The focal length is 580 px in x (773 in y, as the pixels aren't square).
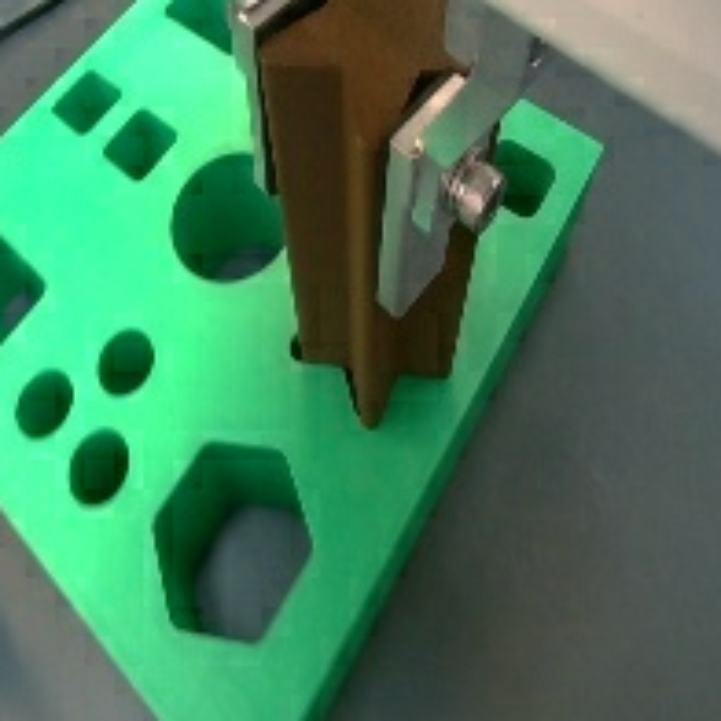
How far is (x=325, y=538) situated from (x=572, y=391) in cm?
13.4

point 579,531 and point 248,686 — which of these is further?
point 579,531

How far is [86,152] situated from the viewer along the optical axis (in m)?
0.250

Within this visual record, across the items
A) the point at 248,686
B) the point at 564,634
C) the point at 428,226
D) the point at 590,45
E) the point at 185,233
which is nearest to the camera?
the point at 590,45

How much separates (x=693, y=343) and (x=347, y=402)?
170 mm

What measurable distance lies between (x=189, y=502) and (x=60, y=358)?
66mm

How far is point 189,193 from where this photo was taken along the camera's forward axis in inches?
9.71

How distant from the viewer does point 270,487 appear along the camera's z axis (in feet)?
0.730

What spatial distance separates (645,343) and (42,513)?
0.256 metres

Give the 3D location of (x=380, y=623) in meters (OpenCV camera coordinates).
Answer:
(0.007, 0.076, 0.224)

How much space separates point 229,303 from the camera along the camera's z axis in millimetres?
220

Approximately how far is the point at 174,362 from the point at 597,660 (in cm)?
17.7

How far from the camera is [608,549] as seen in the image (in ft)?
0.773

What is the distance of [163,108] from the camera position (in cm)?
25.7

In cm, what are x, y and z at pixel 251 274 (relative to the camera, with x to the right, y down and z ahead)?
(-5.4, -3.2, 28.1)

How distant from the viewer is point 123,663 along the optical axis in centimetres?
17.0

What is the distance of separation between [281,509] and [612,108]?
24.8cm

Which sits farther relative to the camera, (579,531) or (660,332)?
(660,332)

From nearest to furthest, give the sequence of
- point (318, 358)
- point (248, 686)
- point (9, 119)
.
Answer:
point (248, 686), point (318, 358), point (9, 119)

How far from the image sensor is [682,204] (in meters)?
0.302

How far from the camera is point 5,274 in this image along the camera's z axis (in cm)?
27.0

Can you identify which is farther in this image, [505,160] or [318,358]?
[505,160]

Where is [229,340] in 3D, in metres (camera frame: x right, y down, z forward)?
(-0.049, -0.006, 0.214)
